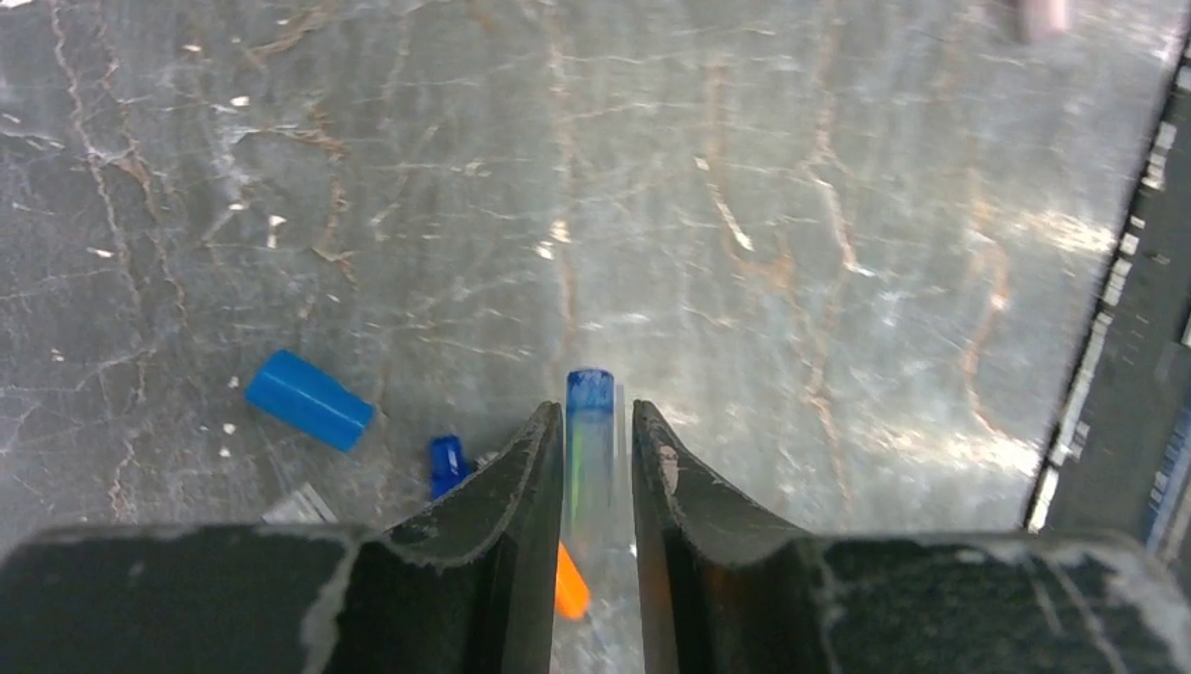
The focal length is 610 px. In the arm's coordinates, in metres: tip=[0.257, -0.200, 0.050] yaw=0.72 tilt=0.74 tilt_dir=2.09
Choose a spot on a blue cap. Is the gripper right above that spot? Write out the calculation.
Blue cap: pixel (295, 392)
Where the gripper would land: (573, 376)
Gap right in the image ~ -0.077 m
Gap up in the image ~ 0.003 m
Image right, in the arm's axes = (cos(yaw), sin(yaw)) = (cos(0.72), sin(0.72)) = (0.752, 0.659)
Image up, in the arm's axes = (-sin(yaw), cos(yaw)) = (-0.659, 0.752)
Move = gap right * image right + gap up * image up = -0.077 * (0.752, 0.659) + 0.003 * (-0.659, 0.752) = (-0.060, -0.048) m
New position = tip + move = (0.257, -0.200) + (-0.060, -0.048) = (0.197, -0.248) m
Length of the move = sqrt((-0.060)**2 + (-0.048)**2) = 0.077 m
Lined up (within 0.02 m)? 0.077 >= 0.02, so no
